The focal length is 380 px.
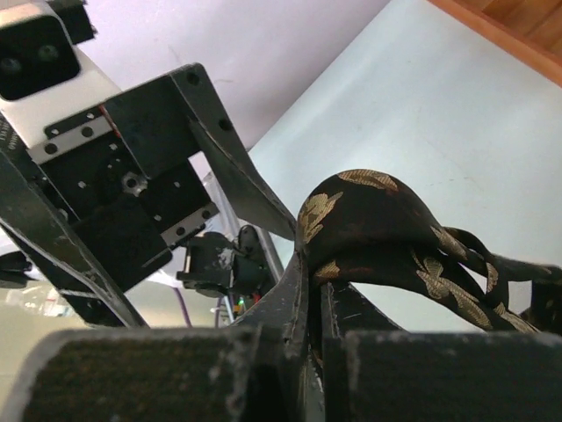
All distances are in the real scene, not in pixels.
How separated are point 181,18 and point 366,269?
636 millimetres

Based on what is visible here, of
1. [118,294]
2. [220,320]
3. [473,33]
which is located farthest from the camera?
[220,320]

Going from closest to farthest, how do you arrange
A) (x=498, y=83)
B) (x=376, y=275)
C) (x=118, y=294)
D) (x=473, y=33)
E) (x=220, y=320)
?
1. (x=376, y=275)
2. (x=118, y=294)
3. (x=498, y=83)
4. (x=473, y=33)
5. (x=220, y=320)

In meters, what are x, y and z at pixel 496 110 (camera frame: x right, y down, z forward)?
(0.277, -0.130, 0.459)

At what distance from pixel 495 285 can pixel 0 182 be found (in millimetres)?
220

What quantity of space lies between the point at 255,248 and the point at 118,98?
46.9cm

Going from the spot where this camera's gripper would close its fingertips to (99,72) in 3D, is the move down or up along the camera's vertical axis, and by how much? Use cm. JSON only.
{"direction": "up", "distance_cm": 10.0}

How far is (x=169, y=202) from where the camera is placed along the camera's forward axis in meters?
0.25

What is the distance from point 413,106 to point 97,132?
1.502 feet

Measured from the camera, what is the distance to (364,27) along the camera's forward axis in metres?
0.68

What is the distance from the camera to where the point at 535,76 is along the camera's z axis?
436mm

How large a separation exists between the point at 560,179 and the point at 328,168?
336mm

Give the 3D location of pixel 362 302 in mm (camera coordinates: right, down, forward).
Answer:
(20, 22, 89)

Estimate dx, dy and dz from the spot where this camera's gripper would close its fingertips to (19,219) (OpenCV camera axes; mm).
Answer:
(-135, -14, 38)

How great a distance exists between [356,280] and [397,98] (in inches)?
20.86

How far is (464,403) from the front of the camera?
28 millimetres

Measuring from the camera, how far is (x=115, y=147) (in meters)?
0.23

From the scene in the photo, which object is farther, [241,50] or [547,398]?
[241,50]

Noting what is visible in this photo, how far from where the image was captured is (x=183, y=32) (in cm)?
64.1

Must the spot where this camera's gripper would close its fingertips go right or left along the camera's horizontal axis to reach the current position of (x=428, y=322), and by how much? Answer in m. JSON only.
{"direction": "right", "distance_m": 0.165}

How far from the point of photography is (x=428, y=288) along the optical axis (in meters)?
0.11

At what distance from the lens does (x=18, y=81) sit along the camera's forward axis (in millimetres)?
205

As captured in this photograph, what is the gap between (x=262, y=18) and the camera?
2.165 feet

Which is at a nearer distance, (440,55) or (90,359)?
(90,359)

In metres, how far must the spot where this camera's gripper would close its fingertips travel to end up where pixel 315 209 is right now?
0.03

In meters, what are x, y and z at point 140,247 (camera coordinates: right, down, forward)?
(-0.083, 0.022, 0.236)

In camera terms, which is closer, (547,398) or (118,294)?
(547,398)
